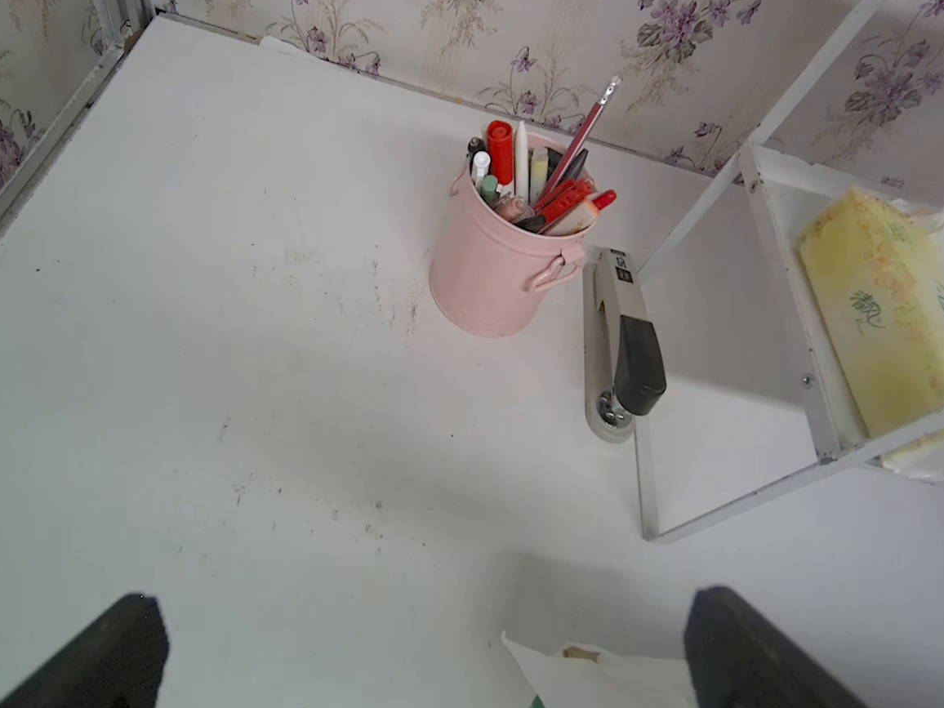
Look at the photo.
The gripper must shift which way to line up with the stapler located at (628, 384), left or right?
right
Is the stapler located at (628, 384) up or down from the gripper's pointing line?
down
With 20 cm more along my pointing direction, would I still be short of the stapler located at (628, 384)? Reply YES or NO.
YES
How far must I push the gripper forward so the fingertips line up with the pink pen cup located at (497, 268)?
27.6 cm
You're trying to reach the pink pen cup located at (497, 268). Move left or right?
right
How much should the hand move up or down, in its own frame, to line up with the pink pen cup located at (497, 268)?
down by 5.8 cm
